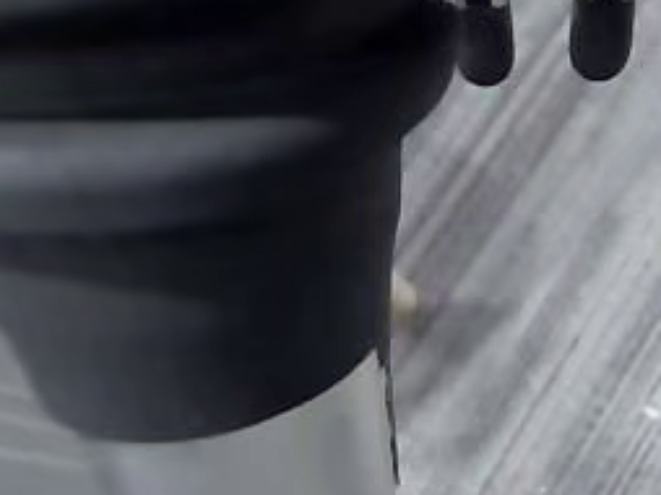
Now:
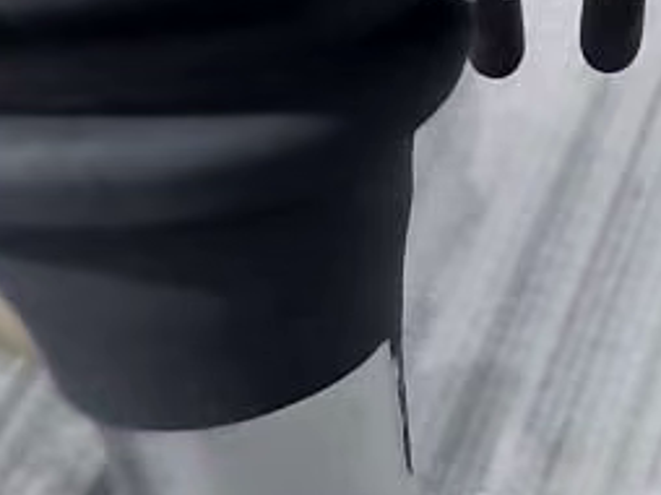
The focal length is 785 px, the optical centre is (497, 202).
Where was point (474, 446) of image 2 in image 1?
[651, 361]
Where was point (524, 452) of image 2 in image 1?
out of view
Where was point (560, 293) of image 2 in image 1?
out of view
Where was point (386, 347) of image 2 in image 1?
on the gripper
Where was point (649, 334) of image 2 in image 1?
out of view
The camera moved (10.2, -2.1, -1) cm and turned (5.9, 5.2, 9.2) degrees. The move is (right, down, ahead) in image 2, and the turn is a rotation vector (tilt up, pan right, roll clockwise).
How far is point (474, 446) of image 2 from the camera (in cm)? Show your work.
In image 1: (651, 361)
Lens distortion: small
With the camera's turn undone = (651, 361) rotated by (-5.9, -5.2, -9.2) degrees = (611, 422)
Shift in x = 611 − 474 = 137 px
Pixels from centre = 611 − 497 = 114 px
Depth = (focal length × move right − pixels from centre × move ahead) ÷ shift = (785 × 10.2 − 114 × (-1)) ÷ 137 = (8007 − (-114)) ÷ 137 = 8121 ÷ 137 = 59.3 cm
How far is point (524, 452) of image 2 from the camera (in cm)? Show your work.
In image 1: out of view, so can't triangulate
Depth by eye ≈ 58.4 cm
